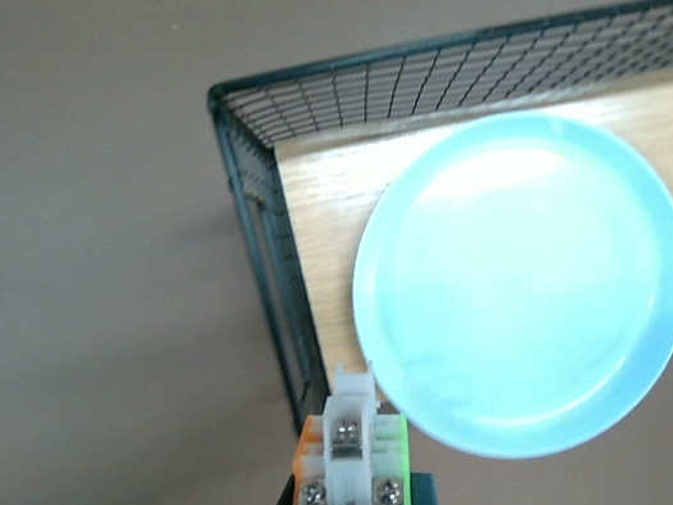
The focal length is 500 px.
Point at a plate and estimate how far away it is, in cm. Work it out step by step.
Pixel: (522, 279)
Opposite edges: (406, 169), (638, 401)
Size in the image = √((638 − 406)² + (401 − 169)²) = 328 px
True size ≈ 18.6 cm
Distance = focal length × true size / size in the image = 500 × 18.6 / 328 = 28.4 cm
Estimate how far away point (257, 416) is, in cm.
44.9
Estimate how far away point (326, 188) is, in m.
0.262
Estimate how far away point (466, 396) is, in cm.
29.3
